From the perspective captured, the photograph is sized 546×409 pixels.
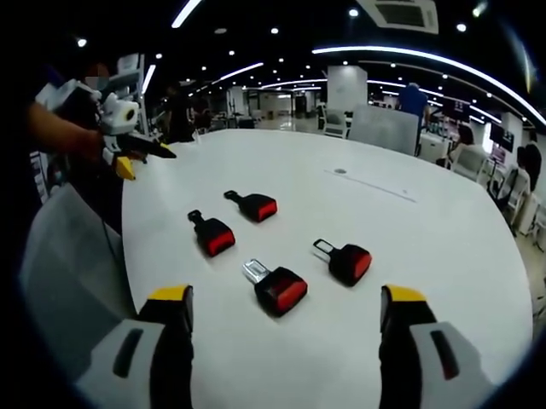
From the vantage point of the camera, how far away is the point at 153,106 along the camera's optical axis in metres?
3.966

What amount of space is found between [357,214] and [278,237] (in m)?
0.170

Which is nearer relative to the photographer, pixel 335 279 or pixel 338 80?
pixel 335 279

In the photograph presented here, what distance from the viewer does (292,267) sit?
24.1cm

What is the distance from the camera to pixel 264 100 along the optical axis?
5705 mm

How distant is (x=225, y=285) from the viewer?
0.217 m

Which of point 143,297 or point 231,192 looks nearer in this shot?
point 143,297

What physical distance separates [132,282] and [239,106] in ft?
22.214

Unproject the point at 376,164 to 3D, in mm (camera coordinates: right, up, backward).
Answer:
(373, 174, -610)

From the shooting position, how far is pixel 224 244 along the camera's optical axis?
0.266 meters

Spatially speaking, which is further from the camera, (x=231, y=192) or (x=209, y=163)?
(x=209, y=163)

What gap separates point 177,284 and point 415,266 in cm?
36.1

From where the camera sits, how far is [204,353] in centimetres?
13.4

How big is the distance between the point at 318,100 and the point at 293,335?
6.615m

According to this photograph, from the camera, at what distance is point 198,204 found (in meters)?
0.397

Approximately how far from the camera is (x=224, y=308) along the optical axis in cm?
18.7

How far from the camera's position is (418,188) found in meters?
0.441

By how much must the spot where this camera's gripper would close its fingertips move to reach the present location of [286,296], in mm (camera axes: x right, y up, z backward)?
(3, -31, -51)

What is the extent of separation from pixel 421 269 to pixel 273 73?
23.587 feet

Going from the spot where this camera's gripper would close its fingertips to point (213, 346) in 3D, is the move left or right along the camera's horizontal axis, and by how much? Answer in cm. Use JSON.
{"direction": "left", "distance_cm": 7.5}

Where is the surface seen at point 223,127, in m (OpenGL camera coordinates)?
(-1.832, 2.703, -5.271)

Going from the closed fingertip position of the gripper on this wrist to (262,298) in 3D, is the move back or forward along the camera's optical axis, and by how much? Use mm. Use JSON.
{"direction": "forward", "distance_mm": 58}

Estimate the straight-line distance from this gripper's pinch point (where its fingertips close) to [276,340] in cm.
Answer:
8.1

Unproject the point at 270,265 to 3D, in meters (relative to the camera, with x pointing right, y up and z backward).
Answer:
(-0.013, -0.079, -0.246)

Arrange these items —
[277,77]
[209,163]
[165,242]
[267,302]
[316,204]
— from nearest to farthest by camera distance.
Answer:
1. [267,302]
2. [165,242]
3. [316,204]
4. [209,163]
5. [277,77]

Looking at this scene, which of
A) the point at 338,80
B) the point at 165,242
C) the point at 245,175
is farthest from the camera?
the point at 338,80

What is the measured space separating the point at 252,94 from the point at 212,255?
6.860 metres
